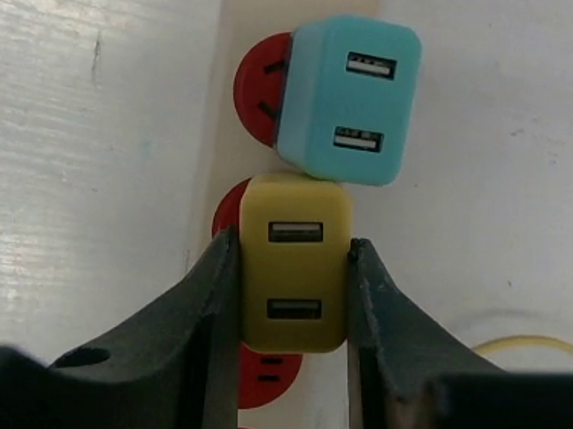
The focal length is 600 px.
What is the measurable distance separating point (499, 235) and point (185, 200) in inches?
4.90

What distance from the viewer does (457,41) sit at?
0.21 m

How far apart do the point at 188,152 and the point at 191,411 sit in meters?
0.14

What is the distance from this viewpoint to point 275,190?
131mm

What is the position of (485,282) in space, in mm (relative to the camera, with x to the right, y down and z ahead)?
(81, 28, 241)

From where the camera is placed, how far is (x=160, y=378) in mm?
65

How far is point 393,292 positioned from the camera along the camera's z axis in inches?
4.14

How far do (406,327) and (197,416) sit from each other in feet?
0.11

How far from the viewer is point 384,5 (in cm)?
20.3

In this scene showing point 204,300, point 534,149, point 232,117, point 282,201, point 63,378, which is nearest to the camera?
point 63,378

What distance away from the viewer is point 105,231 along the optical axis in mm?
206

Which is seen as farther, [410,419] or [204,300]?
[204,300]

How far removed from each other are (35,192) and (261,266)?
0.335 feet

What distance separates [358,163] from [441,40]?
9.8 centimetres

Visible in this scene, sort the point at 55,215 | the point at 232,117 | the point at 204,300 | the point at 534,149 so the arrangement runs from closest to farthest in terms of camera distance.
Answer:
the point at 204,300 → the point at 232,117 → the point at 55,215 → the point at 534,149

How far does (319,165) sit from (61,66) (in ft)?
0.33

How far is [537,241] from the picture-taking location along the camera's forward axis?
0.24m

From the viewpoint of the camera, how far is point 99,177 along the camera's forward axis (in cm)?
20.1

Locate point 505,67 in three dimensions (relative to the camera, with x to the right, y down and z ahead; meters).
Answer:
(0.083, -0.056, 0.218)

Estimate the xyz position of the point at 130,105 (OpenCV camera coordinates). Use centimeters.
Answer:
(-5.1, -3.6, 19.6)

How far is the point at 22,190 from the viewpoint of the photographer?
19.7 centimetres

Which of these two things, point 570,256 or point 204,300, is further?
point 570,256
